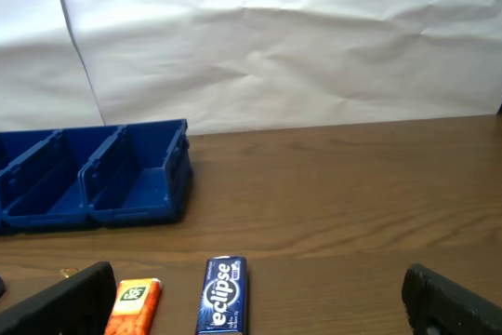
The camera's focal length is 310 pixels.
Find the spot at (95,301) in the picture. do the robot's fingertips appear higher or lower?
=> higher
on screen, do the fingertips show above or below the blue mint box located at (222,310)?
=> above
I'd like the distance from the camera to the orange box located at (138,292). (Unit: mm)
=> about 276 millimetres
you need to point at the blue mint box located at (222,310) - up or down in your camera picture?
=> down
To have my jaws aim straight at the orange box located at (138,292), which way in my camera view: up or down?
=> down
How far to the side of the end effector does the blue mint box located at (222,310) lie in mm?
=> left: 34 millimetres
